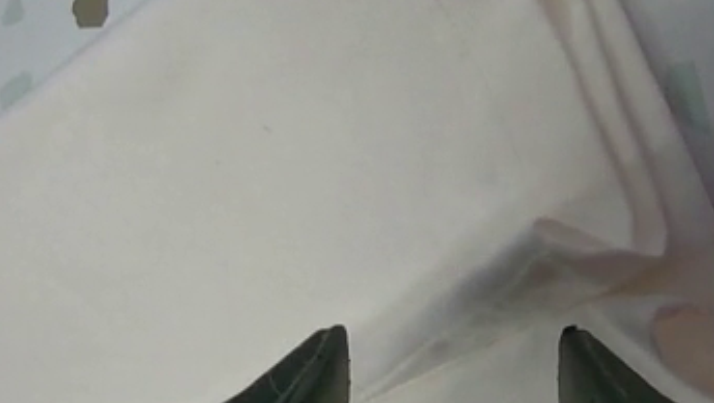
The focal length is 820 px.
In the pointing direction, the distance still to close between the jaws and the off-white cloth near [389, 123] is 61 mm.
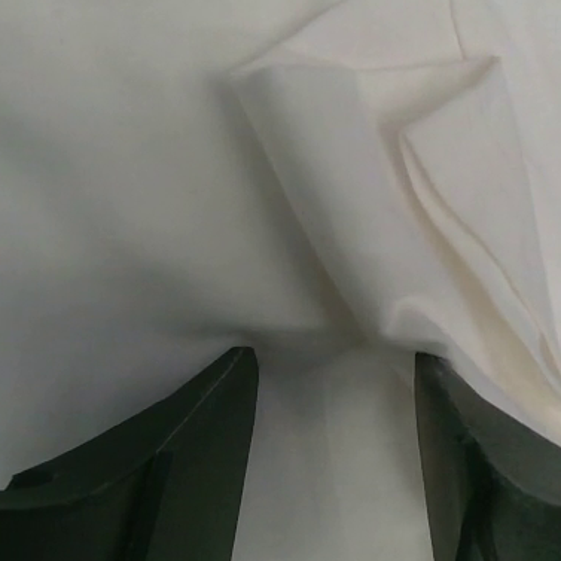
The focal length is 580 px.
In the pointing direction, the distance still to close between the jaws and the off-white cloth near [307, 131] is 33 mm.
